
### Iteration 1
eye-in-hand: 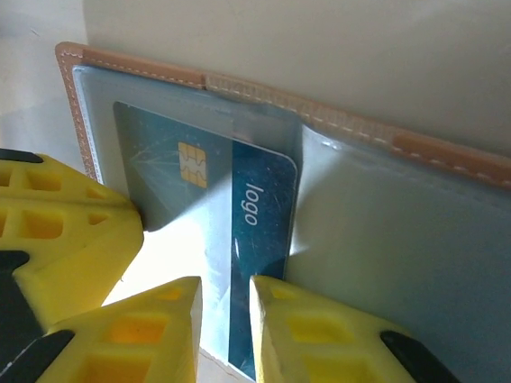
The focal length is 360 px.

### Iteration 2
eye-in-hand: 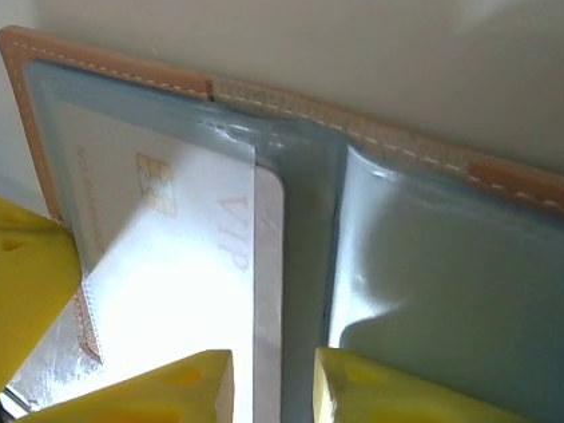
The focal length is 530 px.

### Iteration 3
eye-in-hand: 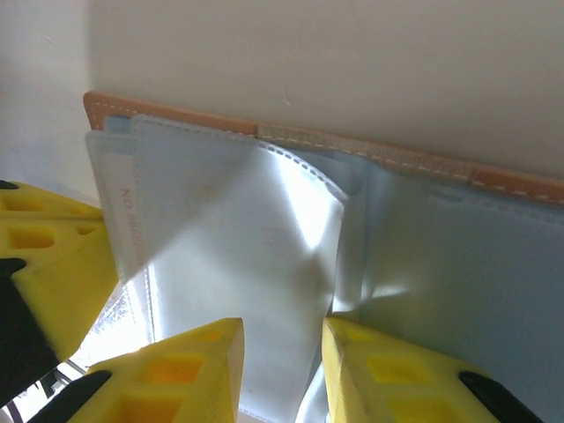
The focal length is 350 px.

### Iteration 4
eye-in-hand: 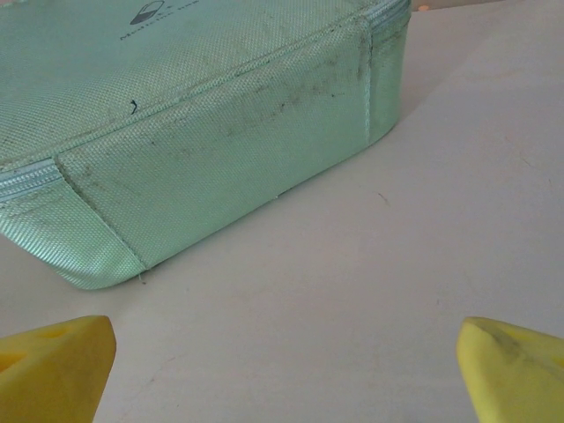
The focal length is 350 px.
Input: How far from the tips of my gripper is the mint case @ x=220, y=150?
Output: 11.1 centimeters
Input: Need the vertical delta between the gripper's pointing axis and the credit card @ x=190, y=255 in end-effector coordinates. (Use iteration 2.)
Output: 1.4 centimeters up
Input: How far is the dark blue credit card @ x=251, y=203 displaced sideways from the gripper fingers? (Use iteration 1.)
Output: 0.6 centimeters right
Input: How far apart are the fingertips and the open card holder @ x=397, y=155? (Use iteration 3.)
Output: 5.6 centimeters
